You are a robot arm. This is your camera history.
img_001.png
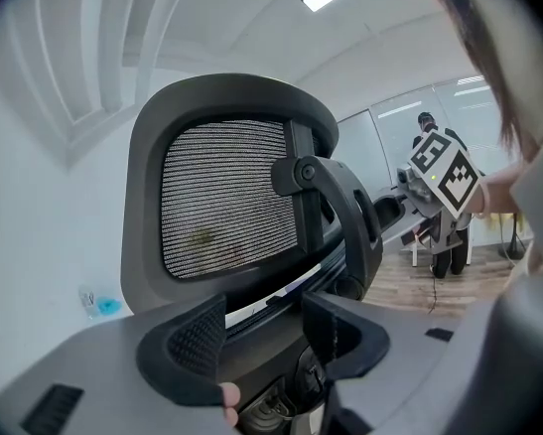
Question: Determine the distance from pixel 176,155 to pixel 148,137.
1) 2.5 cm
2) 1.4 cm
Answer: 1

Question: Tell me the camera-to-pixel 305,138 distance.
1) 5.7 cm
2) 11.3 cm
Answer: 2

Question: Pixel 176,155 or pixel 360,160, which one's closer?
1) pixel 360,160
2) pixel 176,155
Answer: 2

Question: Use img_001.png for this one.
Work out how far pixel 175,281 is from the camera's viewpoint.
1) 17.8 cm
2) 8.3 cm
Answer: 2

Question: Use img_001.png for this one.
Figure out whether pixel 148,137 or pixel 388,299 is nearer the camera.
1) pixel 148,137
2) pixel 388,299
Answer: 1

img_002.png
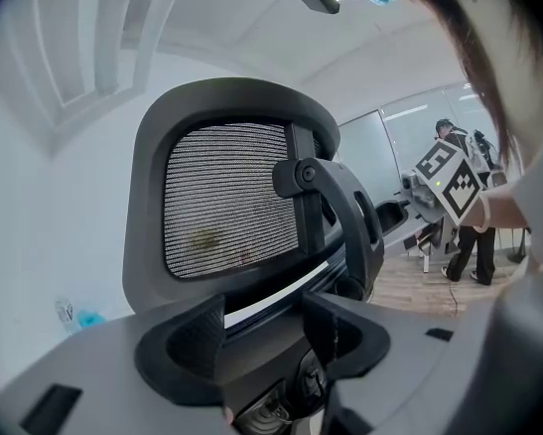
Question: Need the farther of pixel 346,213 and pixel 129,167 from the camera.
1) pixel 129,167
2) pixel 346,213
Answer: 1

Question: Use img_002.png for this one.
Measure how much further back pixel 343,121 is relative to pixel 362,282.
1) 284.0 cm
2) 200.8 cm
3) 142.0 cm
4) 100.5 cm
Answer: 2

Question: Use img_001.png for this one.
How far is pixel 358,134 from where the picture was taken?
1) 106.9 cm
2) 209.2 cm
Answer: 2

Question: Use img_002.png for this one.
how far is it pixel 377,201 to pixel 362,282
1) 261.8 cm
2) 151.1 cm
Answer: 1

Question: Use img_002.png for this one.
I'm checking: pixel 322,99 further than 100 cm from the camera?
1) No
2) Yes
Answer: 2

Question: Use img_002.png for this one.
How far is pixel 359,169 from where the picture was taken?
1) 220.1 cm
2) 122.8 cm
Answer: 1

